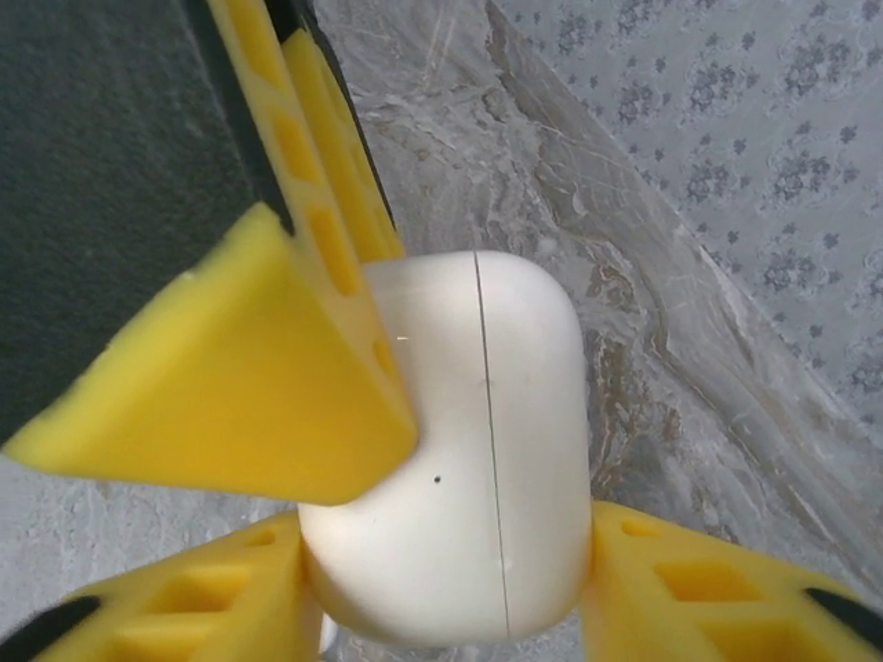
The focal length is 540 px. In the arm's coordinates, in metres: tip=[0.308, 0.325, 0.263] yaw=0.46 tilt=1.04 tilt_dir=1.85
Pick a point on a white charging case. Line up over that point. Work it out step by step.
White charging case: at (464, 550)
Going straight down, the gripper lands at: (449, 535)
Error right in the image ~ -0.004 m
Error up in the image ~ -0.006 m
Image right, in the arm's axes = (cos(yaw), sin(yaw)) = (cos(0.46), sin(0.46)) = (0.896, 0.444)
Image up, in the arm's axes = (-sin(yaw), cos(yaw)) = (-0.444, 0.896)
Move = error right * image right + error up * image up = -0.004 * (0.896, 0.444) + (-0.006) * (-0.444, 0.896) = (-0.001, -0.007) m
Target = tip + move = (0.308, 0.325) + (-0.001, -0.007) = (0.307, 0.318) m
Length of the move = sqrt((-0.001)**2 + (-0.007)**2) = 0.007 m
Lined up to begin with (within 0.02 m)? 0.007 < 0.02, so yes
